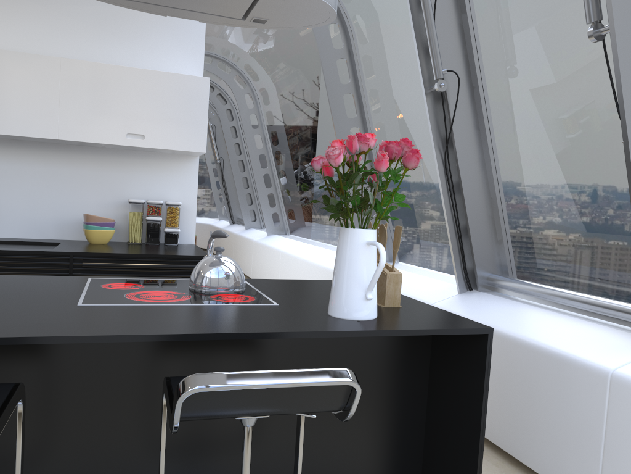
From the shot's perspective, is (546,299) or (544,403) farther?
(546,299)

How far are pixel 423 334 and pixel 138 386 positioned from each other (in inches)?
35.1

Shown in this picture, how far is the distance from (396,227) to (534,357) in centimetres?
106

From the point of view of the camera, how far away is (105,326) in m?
1.43

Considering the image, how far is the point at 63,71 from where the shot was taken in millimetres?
3452

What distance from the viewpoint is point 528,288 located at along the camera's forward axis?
3085mm

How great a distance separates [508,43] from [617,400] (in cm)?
189

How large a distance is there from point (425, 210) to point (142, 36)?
2450 mm

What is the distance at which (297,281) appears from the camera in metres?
2.51

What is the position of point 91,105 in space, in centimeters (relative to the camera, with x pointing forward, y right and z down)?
(352, -144, -85)

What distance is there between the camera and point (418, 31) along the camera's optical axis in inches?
128

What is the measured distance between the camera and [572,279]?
116 inches

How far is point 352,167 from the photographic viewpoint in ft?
5.80

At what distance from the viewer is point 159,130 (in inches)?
144

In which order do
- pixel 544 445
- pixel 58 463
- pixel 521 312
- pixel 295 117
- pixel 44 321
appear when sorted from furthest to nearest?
pixel 295 117
pixel 521 312
pixel 544 445
pixel 58 463
pixel 44 321

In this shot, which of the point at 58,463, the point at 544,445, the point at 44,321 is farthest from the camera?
the point at 544,445

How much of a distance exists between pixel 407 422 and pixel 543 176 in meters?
1.65

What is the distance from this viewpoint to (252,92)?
7.97 metres

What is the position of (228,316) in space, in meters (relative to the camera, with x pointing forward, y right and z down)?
(1.66, -0.26, 0.24)

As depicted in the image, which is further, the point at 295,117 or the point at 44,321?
the point at 295,117

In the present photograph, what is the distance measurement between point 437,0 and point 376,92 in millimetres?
1378

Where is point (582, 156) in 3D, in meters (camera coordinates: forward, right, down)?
(2.69, 1.31, -0.40)

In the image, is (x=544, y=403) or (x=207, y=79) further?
(x=207, y=79)
